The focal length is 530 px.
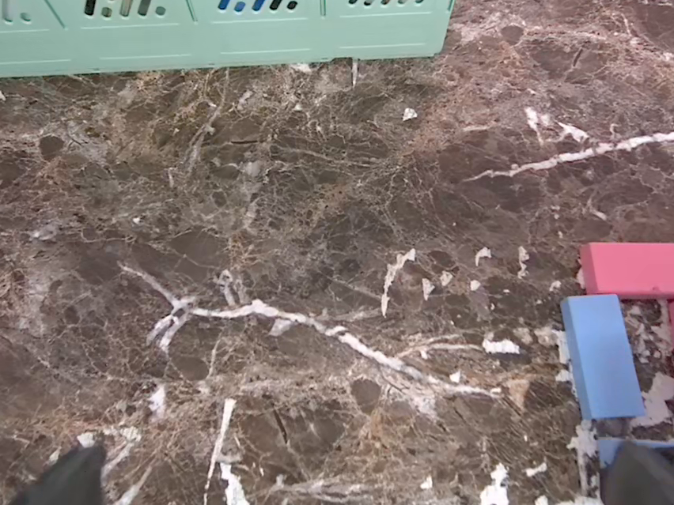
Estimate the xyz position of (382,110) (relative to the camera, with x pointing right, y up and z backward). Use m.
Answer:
(0.031, 0.092, -0.354)

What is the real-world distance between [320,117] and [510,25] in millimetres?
158

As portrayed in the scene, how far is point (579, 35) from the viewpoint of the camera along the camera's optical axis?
369 mm

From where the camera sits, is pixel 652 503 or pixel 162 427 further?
pixel 162 427

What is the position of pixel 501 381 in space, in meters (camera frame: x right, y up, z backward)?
(0.092, -0.065, -0.306)

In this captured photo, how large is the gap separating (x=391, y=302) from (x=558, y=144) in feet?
0.500

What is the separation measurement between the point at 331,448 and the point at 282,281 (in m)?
0.089

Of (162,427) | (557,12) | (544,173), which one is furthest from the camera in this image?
(557,12)

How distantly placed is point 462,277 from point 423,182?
0.203 ft

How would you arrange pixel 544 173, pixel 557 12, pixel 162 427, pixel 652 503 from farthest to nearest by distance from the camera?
pixel 557 12 → pixel 544 173 → pixel 162 427 → pixel 652 503

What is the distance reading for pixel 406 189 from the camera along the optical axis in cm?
33.8

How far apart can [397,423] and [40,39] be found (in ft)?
1.012

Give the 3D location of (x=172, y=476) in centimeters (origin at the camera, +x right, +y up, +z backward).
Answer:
(-8.5, -10.6, -29.7)

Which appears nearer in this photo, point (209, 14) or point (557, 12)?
point (209, 14)

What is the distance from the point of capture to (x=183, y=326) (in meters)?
0.317

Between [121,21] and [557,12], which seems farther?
[557,12]

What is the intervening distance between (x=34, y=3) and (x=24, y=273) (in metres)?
0.150

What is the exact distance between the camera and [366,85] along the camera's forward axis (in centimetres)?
36.0

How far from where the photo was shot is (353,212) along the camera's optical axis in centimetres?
33.4

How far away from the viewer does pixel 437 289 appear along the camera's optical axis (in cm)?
32.0

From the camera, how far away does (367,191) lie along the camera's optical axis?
0.338m

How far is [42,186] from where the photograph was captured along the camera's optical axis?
1.123 feet

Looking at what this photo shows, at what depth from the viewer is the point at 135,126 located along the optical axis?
353mm
